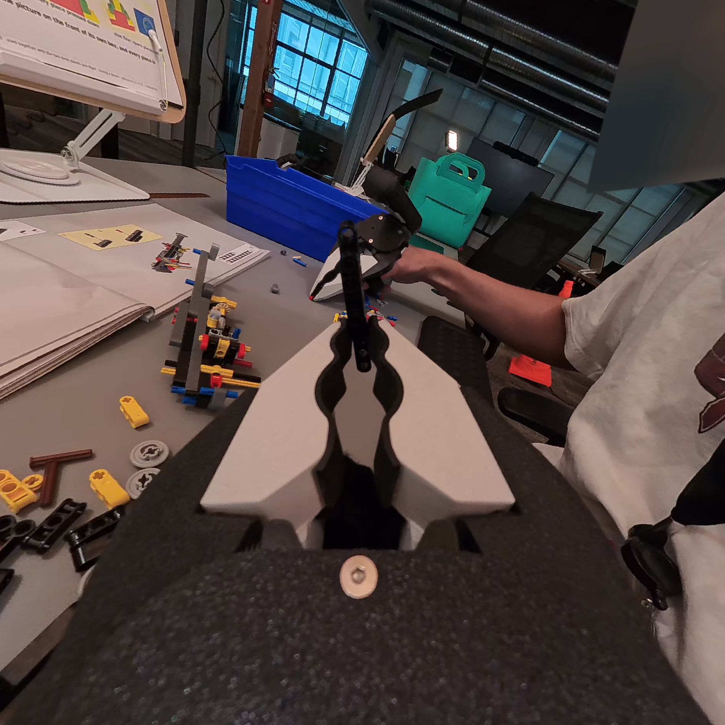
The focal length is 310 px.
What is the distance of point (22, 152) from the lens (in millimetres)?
457

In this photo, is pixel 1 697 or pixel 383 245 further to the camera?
pixel 383 245

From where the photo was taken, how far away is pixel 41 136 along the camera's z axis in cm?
246.5

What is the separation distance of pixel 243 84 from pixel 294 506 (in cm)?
679.9

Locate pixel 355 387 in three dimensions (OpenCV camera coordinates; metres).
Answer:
(-0.007, 0.025, 0.315)

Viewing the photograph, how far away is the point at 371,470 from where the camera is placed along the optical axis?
0.775 ft

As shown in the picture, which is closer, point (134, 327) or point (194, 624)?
point (194, 624)

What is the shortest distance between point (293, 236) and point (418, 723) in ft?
1.975

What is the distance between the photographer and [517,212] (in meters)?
1.392

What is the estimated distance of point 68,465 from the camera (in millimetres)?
168

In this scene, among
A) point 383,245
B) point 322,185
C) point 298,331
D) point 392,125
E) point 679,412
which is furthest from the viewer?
point 392,125

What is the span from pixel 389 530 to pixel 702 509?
0.198 metres

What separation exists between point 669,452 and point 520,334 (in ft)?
0.912

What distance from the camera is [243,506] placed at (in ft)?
0.210

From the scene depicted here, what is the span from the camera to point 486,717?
3.8cm

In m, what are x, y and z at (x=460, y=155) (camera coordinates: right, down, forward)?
(0.390, -0.826, 1.230)

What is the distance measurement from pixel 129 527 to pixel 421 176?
4.930 feet

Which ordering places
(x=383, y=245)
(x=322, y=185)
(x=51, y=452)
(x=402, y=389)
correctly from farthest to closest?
1. (x=322, y=185)
2. (x=383, y=245)
3. (x=51, y=452)
4. (x=402, y=389)

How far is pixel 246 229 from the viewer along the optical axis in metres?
0.568

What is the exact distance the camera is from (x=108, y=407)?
0.202m

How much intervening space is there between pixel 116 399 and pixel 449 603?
0.787 feet

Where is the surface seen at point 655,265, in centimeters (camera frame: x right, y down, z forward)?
(31.9, -10.6, 33.8)
